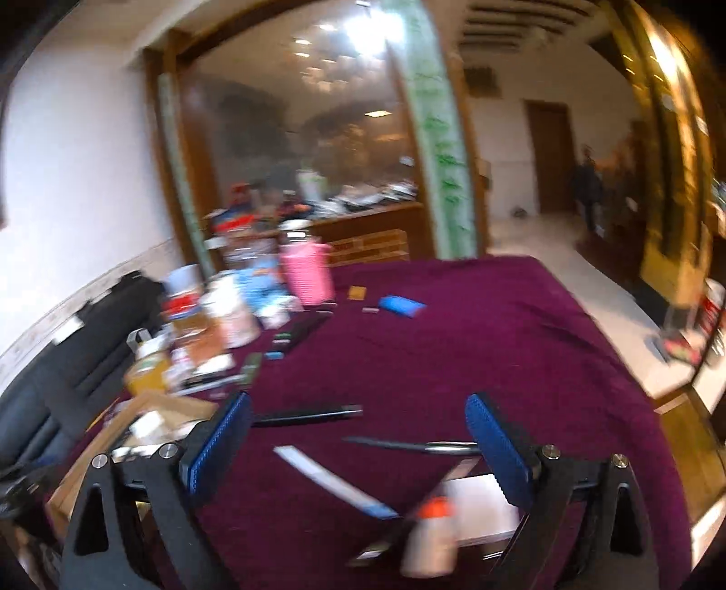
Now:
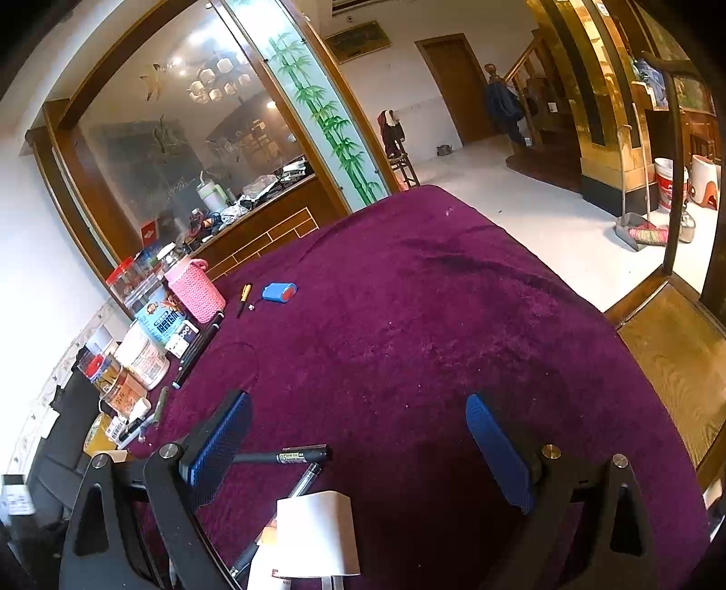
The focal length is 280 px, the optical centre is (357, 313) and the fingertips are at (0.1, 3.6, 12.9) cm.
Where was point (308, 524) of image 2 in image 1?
[485, 499]
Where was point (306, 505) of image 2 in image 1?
[481, 484]
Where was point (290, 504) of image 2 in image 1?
[465, 483]
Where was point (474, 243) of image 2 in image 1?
[578, 325]
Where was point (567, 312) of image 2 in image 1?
[635, 394]
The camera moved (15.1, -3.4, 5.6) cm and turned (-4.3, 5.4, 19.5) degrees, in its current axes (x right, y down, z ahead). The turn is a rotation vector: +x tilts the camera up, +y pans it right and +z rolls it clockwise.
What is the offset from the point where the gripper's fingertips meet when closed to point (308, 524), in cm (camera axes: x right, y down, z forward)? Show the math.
Match in image 1: (485, 499)
Lens distortion: too large to triangulate
Estimated depth ≈ 12.8 cm
Right of the camera ≈ -2.9 cm
Down from the camera ≈ 12.3 cm
Offset = (right, down, depth) - fingertips = (-2.9, 12.3, 12.8) - (0.1, 3.6, 12.9) = (-3.0, 8.7, -0.1) cm
Between the fingers? no
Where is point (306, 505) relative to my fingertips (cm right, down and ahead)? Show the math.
Match in image 1: (481, 484)
Lens distortion: too large to triangulate
Estimated depth ≈ 13.9 cm
Right of the camera ≈ -3.2 cm
Down from the camera ≈ 11.6 cm
Offset = (right, down, depth) - fingertips = (-3.2, 11.6, 13.9) - (0.1, 3.6, 12.9) = (-3.3, 8.0, 1.0) cm
Between the fingers? no
